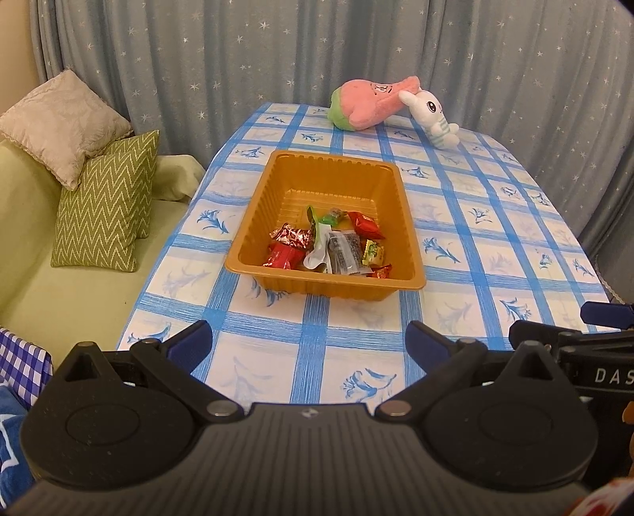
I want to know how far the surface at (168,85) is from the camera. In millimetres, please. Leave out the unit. 893
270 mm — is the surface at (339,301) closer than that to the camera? No
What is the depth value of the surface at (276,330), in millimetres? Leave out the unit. 322
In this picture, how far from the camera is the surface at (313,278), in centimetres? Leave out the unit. 29.4
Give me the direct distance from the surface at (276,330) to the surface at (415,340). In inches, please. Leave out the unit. 8.6
